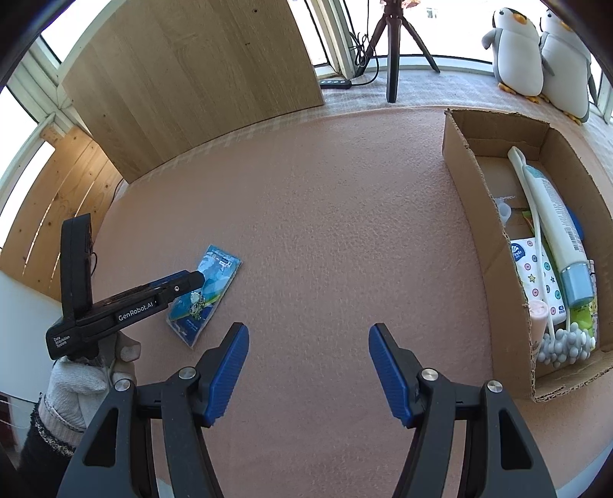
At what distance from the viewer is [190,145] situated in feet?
1.33

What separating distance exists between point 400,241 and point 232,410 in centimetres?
21.9

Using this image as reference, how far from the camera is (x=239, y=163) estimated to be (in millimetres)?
323

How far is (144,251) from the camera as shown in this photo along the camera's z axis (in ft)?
1.06

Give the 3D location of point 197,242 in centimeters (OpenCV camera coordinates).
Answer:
(-14.3, -3.0, 28.1)

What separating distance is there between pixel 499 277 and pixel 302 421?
0.19 metres

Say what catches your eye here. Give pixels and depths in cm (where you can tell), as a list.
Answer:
- cardboard box (479, 199): 14.5 cm
- tripod (393, 50)

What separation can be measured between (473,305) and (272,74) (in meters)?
0.41

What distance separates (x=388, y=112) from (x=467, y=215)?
20.3 centimetres

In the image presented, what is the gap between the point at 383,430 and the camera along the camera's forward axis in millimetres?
142

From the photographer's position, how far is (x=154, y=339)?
0.802 feet

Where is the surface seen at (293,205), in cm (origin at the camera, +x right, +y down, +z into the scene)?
(-1.5, -6.6, 25.4)

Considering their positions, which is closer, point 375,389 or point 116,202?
point 375,389

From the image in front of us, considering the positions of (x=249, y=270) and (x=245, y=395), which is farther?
(x=249, y=270)

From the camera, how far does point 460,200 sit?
0.640 ft

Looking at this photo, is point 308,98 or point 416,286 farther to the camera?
point 308,98

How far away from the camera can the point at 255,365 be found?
0.641 ft

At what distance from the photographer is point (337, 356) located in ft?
0.59
